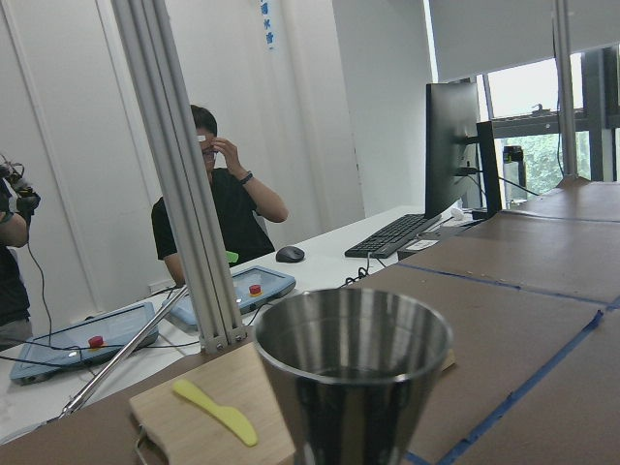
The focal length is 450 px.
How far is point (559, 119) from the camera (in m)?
1.315
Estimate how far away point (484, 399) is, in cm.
47.0
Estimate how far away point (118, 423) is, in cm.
53.9
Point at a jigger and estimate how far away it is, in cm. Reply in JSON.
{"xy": [352, 357], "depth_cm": 13.7}
